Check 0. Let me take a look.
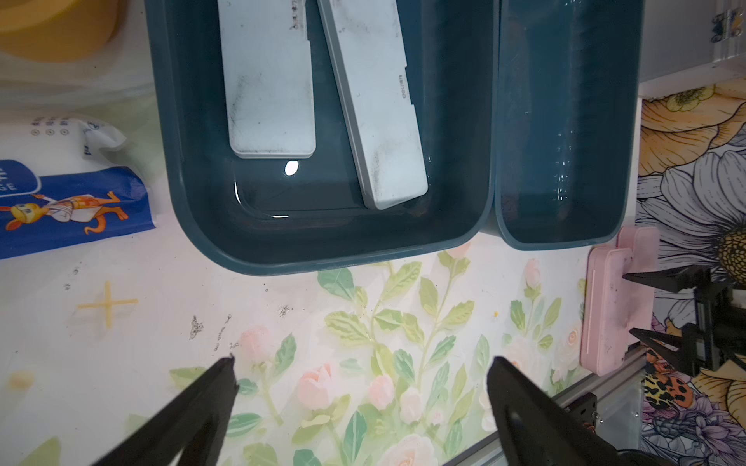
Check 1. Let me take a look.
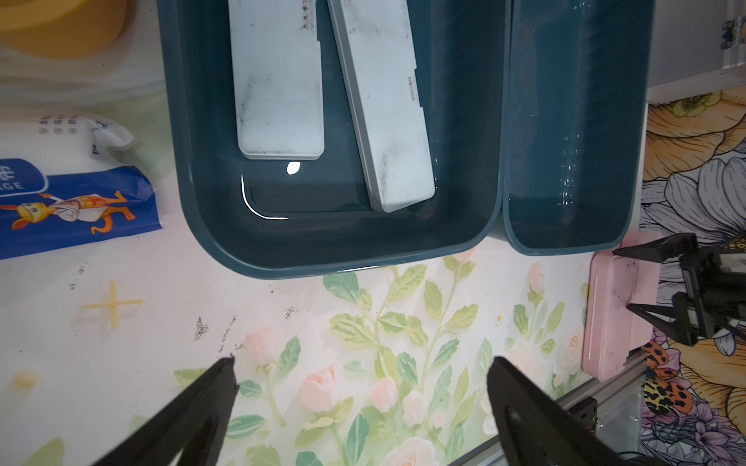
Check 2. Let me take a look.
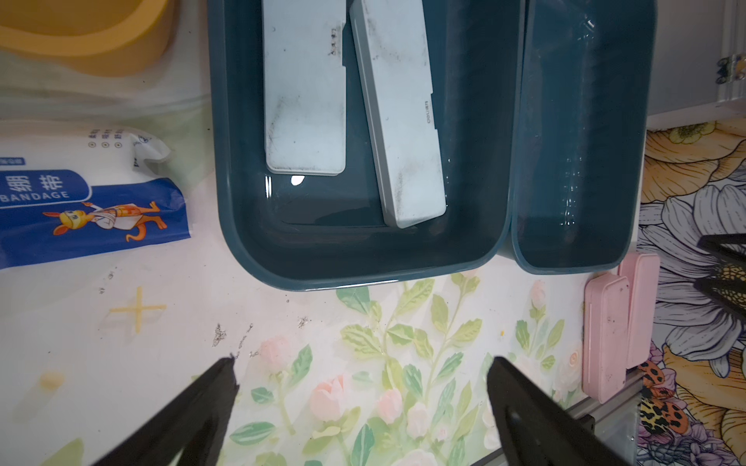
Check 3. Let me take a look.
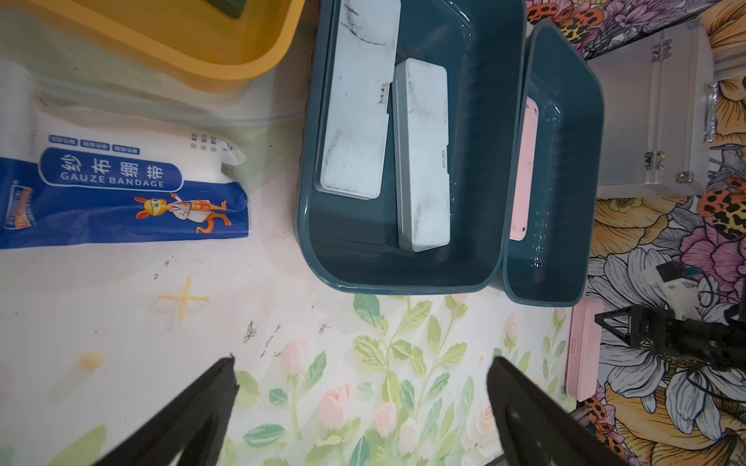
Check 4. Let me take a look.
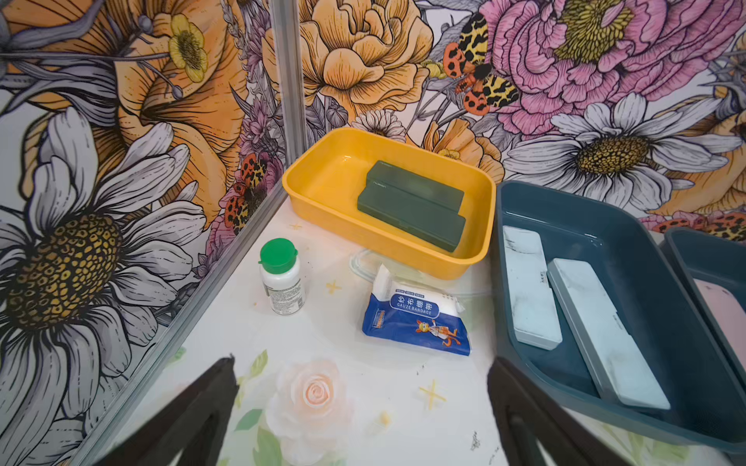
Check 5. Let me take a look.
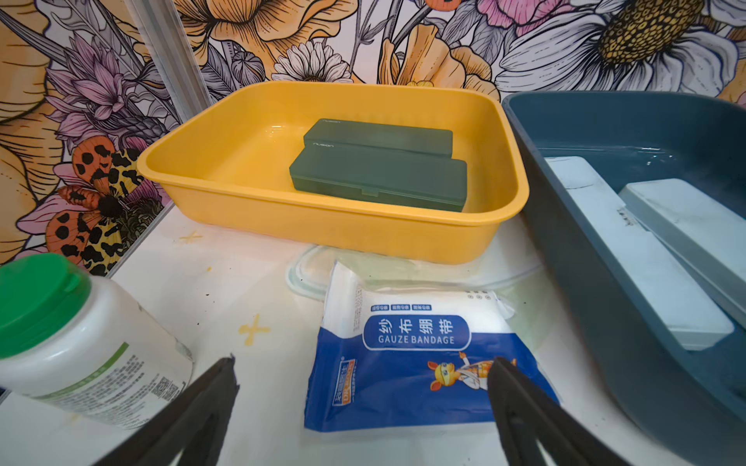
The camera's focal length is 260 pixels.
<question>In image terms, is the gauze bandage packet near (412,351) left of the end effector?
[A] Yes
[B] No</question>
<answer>[B]</answer>
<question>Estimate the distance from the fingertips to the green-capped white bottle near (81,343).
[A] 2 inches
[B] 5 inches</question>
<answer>[B]</answer>
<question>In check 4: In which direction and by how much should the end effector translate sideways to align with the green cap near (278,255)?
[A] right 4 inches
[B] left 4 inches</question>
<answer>[B]</answer>
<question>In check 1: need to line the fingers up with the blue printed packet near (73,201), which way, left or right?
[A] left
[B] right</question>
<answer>[A]</answer>
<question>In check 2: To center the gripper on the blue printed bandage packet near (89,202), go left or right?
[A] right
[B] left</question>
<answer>[B]</answer>
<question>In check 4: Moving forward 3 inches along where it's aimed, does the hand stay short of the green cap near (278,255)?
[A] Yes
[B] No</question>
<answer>[A]</answer>
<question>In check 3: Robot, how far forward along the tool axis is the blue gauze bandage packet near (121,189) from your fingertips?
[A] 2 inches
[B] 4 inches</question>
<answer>[B]</answer>
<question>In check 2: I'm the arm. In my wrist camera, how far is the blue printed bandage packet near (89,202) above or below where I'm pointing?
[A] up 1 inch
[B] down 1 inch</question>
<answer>[A]</answer>
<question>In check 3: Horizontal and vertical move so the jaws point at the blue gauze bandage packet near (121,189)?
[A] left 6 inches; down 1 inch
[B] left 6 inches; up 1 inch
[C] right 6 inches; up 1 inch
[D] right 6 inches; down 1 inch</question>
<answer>[B]</answer>
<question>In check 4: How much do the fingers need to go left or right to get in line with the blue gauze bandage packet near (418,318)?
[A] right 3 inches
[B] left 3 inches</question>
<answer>[A]</answer>
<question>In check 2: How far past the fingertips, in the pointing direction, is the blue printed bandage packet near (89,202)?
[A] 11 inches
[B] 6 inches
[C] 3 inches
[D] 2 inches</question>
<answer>[C]</answer>
